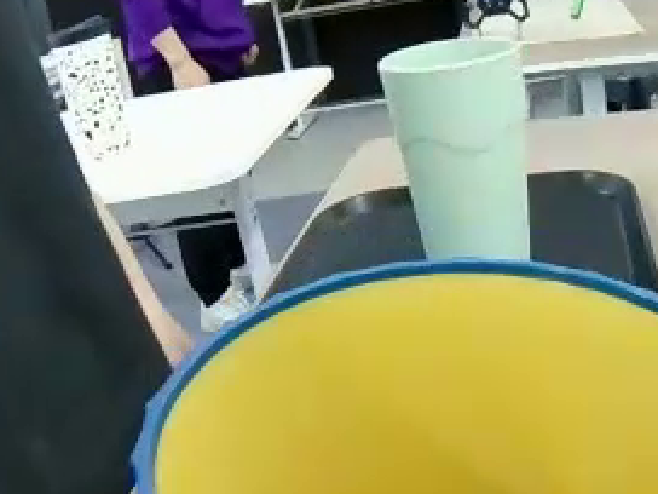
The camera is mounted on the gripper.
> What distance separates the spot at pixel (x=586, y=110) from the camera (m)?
1.761 meters
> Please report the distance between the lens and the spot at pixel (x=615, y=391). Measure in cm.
11.4 centimeters
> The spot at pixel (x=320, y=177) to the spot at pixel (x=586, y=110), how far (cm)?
204.9 centimeters
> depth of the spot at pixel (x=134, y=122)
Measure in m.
1.367 meters
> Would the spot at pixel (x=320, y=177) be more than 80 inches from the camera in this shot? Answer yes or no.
Yes
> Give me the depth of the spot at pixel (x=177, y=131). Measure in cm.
123.6 centimeters
